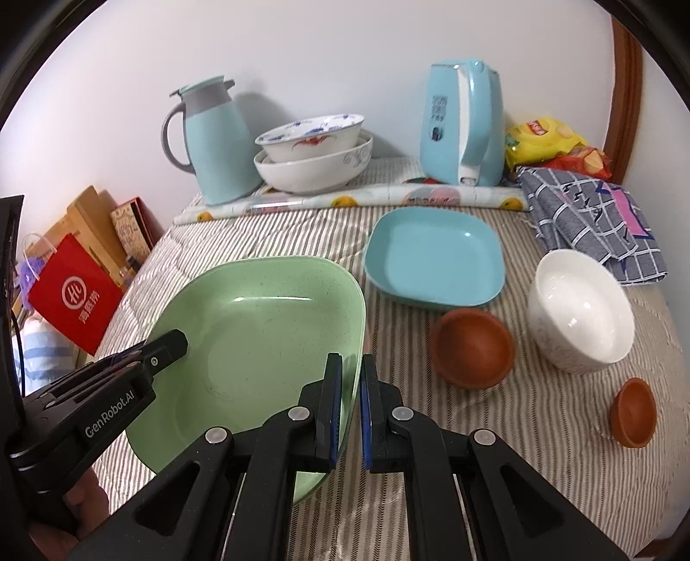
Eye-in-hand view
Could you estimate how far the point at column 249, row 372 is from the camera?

About 148 mm

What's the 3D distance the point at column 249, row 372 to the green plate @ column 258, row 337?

About 24 mm

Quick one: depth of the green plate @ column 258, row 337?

About 162 mm

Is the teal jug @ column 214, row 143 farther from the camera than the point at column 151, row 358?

Yes

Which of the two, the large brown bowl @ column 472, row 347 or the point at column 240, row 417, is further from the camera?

The large brown bowl @ column 472, row 347

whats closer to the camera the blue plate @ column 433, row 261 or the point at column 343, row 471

The point at column 343, row 471

